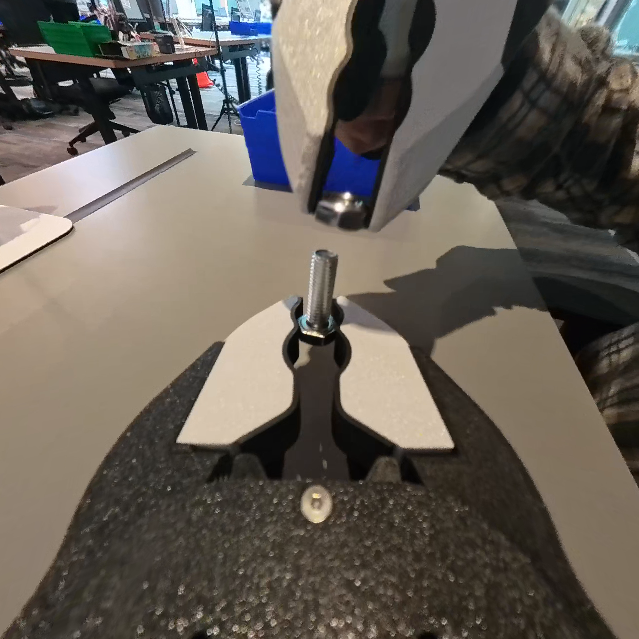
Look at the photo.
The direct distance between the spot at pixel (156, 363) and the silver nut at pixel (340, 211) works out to 20.6 centimetres.
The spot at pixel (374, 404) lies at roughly 7.3 centimetres from the camera.
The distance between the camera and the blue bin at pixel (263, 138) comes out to 41.1 centimetres.
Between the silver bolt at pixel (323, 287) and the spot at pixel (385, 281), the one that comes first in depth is the silver bolt at pixel (323, 287).
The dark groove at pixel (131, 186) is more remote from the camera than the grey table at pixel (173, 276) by 13.9 centimetres.
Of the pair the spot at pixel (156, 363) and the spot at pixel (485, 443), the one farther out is the spot at pixel (156, 363).
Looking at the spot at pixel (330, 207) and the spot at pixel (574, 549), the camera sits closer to the spot at pixel (330, 207).
